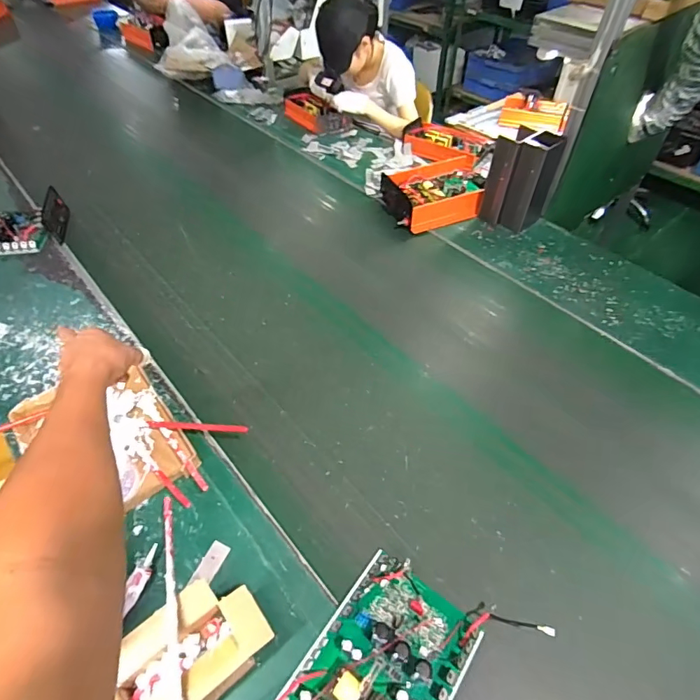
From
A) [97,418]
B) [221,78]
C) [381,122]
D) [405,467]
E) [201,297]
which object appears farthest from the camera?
[221,78]

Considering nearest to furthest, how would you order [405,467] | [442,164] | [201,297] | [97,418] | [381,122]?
[97,418] → [405,467] → [201,297] → [442,164] → [381,122]

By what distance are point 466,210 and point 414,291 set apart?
271 mm

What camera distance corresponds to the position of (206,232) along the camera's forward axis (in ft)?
4.150

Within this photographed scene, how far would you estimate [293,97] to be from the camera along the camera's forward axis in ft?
5.503

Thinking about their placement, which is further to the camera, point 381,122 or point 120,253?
point 381,122

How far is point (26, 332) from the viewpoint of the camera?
39.28 inches

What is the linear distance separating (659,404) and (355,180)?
1.021 m

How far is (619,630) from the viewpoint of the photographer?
0.632 m

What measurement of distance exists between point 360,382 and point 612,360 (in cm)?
58.8

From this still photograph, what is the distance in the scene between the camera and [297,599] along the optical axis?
2.152 feet

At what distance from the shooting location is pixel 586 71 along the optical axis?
1000 millimetres

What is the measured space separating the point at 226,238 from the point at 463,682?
1.151 meters

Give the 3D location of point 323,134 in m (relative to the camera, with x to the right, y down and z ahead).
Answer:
(-0.098, -0.789, 1.625)

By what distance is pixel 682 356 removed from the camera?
0.981 metres

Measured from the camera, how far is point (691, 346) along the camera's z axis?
0.979m

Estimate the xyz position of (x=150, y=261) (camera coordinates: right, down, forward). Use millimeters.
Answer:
(-519, -231, 1161)

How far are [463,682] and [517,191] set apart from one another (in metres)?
1.061

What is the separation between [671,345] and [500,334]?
36.4cm

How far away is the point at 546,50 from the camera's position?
1.066 meters

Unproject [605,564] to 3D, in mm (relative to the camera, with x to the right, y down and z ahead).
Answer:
(386, 325, 673)

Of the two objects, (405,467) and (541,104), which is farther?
(541,104)

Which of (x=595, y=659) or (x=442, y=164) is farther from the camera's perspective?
(x=442, y=164)
